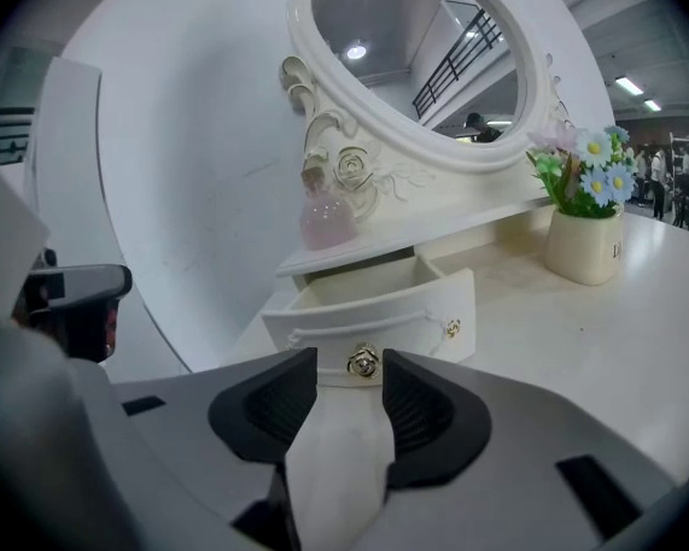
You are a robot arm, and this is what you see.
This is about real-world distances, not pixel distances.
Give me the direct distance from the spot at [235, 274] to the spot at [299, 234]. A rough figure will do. Roughly 18 centimeters.
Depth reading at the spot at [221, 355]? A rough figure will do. It's 49 centimeters away.
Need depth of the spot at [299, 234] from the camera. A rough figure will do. 34 centimeters from the camera.
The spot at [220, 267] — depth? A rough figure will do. About 38 centimeters from the camera.
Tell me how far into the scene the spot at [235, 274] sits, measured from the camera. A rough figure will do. Depth: 38 centimeters.
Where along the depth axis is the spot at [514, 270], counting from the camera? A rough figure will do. Roughly 19 centimeters.
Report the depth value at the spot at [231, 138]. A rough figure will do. It's about 27 centimeters away.
